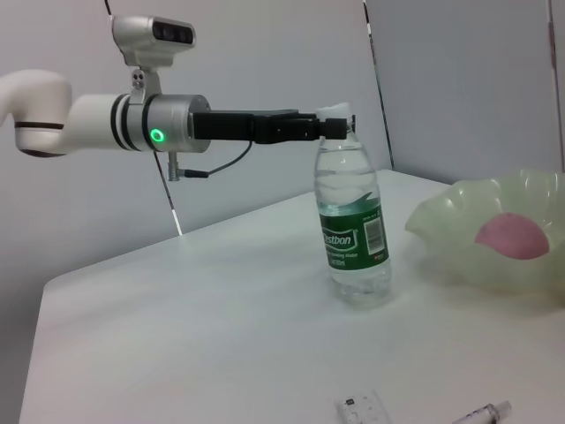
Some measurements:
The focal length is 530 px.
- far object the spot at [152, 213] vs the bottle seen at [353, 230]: The spot at [152, 213].
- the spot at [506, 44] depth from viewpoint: 62.1 centimetres.
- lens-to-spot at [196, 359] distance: 49.5 centimetres.
